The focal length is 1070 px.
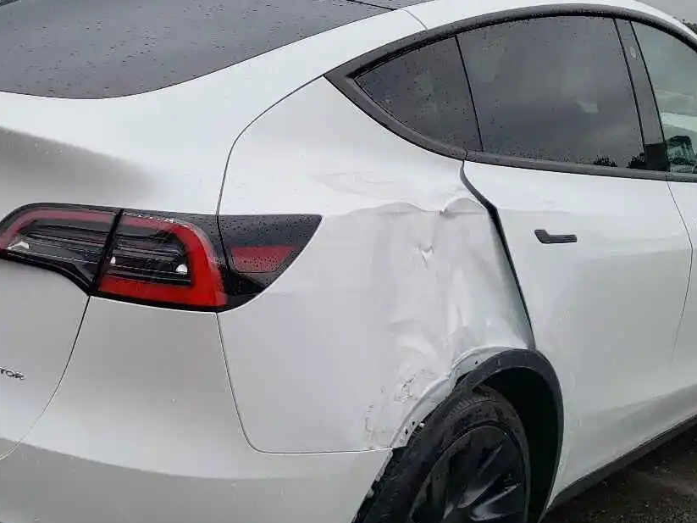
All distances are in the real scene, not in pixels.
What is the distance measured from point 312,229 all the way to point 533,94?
3.64 feet

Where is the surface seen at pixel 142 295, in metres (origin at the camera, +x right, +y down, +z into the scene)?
(-0.35, 0.06, 1.81)

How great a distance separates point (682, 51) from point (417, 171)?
1793 millimetres

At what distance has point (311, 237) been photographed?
1.96m

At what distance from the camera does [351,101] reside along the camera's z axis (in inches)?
88.7

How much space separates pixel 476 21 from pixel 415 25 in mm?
251

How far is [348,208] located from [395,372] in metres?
0.33

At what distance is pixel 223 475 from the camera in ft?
6.05

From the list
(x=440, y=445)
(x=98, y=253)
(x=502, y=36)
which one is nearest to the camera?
(x=98, y=253)

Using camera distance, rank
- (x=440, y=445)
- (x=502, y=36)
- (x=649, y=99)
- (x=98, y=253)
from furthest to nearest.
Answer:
(x=649, y=99) → (x=502, y=36) → (x=440, y=445) → (x=98, y=253)

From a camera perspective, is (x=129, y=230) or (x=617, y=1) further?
(x=617, y=1)

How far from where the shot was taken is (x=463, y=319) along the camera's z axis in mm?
2298

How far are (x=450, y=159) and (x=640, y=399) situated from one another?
119 cm

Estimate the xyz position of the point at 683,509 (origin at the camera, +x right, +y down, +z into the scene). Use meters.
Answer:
(1.19, 0.88, 3.89)

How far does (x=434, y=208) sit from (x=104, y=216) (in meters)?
0.74

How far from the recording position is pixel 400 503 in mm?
2121

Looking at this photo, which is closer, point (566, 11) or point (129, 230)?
point (129, 230)

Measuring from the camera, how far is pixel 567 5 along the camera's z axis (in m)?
3.11

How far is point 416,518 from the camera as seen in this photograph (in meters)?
2.28

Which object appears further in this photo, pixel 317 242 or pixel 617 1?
pixel 617 1

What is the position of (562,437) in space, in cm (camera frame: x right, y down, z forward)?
(55, 45, 278)

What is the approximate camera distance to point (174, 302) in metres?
1.81

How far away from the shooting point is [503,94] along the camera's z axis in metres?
2.73
